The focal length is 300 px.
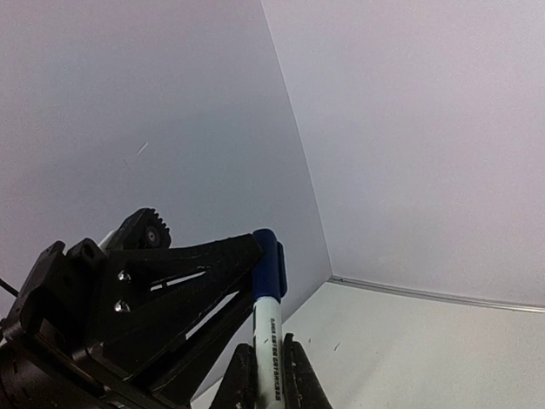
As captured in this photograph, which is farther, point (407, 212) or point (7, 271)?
point (407, 212)

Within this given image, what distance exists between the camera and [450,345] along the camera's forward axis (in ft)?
1.426

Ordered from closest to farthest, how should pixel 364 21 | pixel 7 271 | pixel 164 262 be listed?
pixel 164 262 < pixel 7 271 < pixel 364 21

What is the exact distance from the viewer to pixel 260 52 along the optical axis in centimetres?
63.6

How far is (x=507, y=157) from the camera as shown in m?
0.413

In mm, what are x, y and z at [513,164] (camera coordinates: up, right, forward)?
(69, 422, 408)

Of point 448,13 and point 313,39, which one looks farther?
point 313,39

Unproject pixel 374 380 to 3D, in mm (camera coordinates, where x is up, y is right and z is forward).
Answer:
(-297, 174, 429)

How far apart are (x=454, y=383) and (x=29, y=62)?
81.5 centimetres

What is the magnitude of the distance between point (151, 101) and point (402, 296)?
25.44 inches

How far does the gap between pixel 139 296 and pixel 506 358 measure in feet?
1.809

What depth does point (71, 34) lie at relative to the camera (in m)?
0.345

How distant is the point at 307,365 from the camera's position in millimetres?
75

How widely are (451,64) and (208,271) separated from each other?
52.9 centimetres

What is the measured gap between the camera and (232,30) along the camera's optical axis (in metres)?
0.574

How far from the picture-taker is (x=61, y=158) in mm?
358

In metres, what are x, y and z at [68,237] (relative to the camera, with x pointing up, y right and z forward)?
(-0.048, -0.299, 0.369)

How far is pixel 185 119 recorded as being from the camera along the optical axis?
0.508 m

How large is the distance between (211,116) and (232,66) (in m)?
0.128

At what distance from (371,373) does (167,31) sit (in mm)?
711

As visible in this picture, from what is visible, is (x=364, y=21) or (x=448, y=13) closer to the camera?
(x=448, y=13)

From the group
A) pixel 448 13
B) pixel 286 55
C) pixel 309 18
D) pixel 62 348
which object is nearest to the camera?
pixel 62 348

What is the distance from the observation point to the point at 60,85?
0.346m
